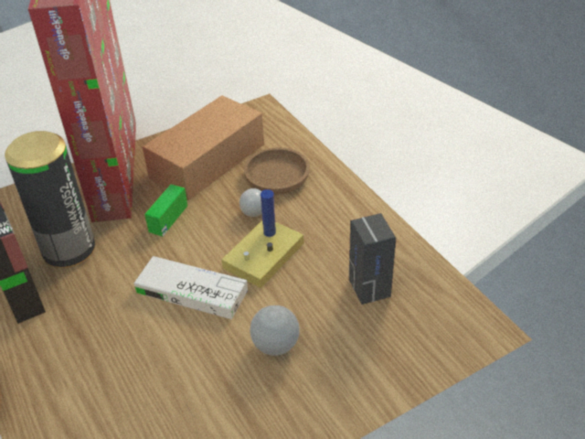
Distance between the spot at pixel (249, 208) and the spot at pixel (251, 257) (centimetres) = 6.5
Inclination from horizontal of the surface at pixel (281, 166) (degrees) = 0
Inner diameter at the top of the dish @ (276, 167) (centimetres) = 6.6
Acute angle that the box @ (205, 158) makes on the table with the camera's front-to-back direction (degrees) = 41
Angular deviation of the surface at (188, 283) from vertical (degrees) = 90
